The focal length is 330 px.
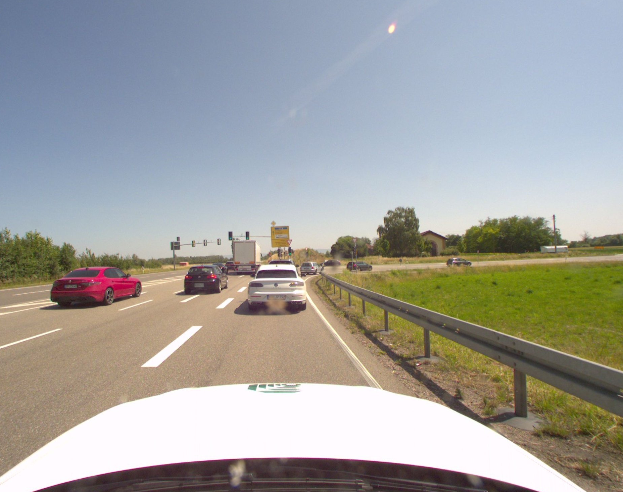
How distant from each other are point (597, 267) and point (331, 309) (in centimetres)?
5664

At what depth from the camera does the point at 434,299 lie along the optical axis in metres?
24.9

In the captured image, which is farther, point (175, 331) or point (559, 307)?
point (559, 307)

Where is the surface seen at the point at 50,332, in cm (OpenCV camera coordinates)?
(-600, 195, 665)

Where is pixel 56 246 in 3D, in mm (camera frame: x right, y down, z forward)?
(-26843, -6, 30867)

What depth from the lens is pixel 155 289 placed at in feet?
60.4

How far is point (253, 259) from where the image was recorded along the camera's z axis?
36.3m

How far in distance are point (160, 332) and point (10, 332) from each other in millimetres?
3625

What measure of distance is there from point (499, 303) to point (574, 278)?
20660mm

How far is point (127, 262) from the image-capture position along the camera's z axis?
48.6 meters

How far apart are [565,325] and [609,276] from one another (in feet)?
94.2

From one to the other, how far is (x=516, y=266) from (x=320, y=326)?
51997 millimetres

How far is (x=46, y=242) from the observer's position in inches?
1114

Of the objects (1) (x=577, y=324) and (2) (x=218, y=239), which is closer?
(1) (x=577, y=324)

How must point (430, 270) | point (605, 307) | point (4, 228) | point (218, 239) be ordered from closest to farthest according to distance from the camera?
point (605, 307), point (4, 228), point (430, 270), point (218, 239)

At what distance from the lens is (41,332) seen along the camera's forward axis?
669 cm

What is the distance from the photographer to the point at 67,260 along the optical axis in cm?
2978

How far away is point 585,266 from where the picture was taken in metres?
52.8

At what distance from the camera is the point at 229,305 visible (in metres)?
11.0

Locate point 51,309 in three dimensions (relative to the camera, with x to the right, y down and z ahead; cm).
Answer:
(-915, 218, 1020)

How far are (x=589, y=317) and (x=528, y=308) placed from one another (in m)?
2.99

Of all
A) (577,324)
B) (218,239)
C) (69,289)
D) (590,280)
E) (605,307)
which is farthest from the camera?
(218,239)
